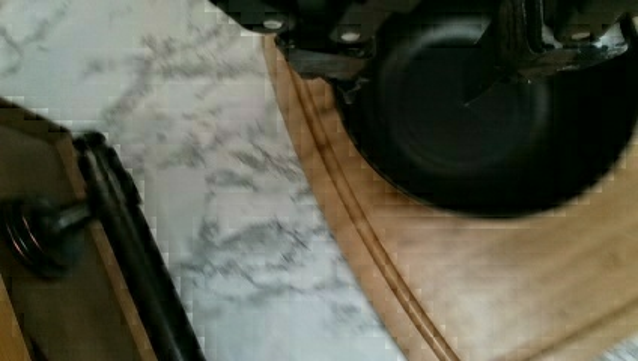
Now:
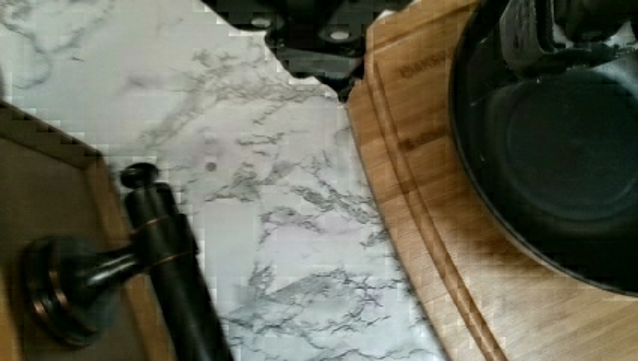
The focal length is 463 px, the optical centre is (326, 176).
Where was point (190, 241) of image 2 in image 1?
[131, 192]
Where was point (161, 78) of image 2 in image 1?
[116, 63]
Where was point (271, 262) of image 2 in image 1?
[217, 217]
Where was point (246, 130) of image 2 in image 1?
[190, 105]
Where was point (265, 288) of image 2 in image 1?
[213, 239]
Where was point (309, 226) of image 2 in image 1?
[247, 185]
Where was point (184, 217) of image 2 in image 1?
[126, 172]
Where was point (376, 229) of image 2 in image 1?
[303, 185]
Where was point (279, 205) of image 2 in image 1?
[221, 168]
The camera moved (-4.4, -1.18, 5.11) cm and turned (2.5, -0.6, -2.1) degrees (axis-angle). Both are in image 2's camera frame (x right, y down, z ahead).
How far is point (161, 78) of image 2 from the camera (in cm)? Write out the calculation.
Same point in image 1: (116, 63)
Lens distortion: small
With the camera's turn undone = (116, 63) rotated by (-2.5, 0.6, 2.1) degrees = (128, 77)
Shift in x = 128 - 161 = -33 px
Pixels from centre = 128 - 326 = -198 px
Depth = (focal length * move right - pixels from centre * move ahead) / shift = (463 * (-4.4) - (-198) * 5.11) / (-33) = (-2037.2 - (-1011.78)) / (-33) = -1025.42 / (-33) = 31.1 cm
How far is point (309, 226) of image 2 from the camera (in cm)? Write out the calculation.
Same point in image 1: (247, 185)
Lens distortion: small
With the camera's turn undone = (247, 185) rotated by (-2.5, 0.6, 2.1) degrees = (251, 202)
Shift in x = 251 - 309 = -58 px
Pixels from centre = 251 - 326 = -75 px
Depth = (focal length * move right - pixels from centre * move ahead) / shift = (463 * (-4.4) - (-75) * 5.11) / (-58) = (-2037.2 - (-383.25)) / (-58) = -1653.95 / (-58) = 28.5 cm
